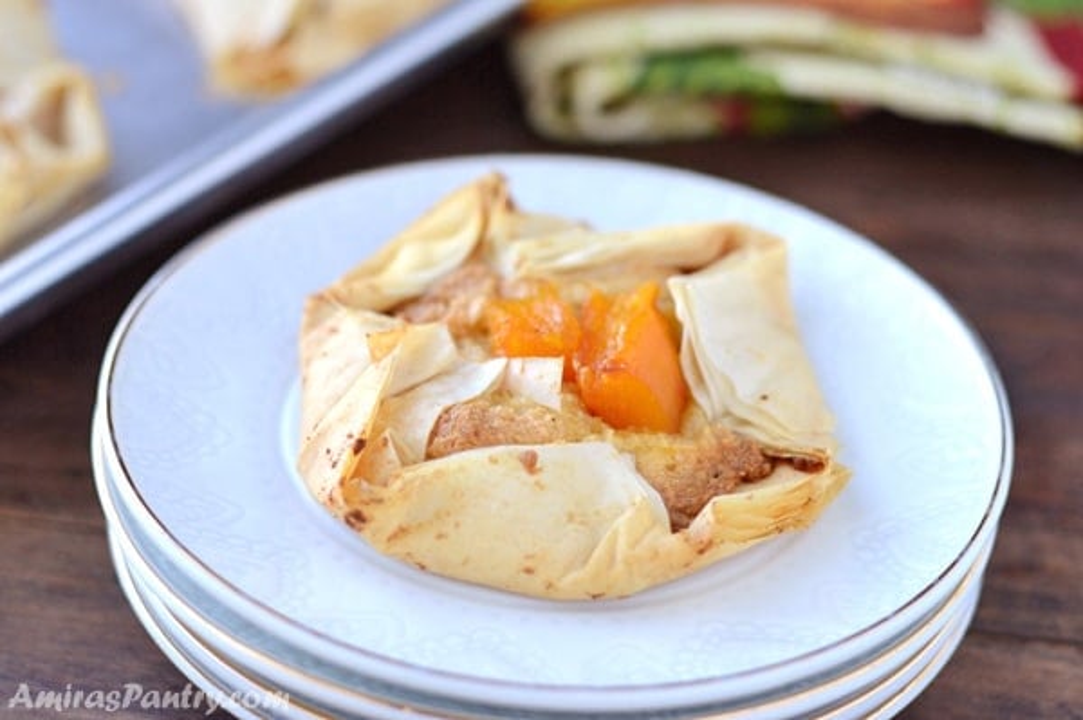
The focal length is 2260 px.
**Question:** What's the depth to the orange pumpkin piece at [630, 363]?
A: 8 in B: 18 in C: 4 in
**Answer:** B: 18 in

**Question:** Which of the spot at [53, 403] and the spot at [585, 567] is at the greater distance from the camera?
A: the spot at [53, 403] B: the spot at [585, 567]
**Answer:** A: the spot at [53, 403]

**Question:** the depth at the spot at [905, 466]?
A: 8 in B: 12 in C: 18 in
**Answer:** C: 18 in

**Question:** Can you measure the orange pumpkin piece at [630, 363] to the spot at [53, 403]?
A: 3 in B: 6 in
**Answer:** B: 6 in

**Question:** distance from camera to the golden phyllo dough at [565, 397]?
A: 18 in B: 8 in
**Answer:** A: 18 in

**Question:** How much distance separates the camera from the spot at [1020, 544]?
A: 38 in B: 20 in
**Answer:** B: 20 in

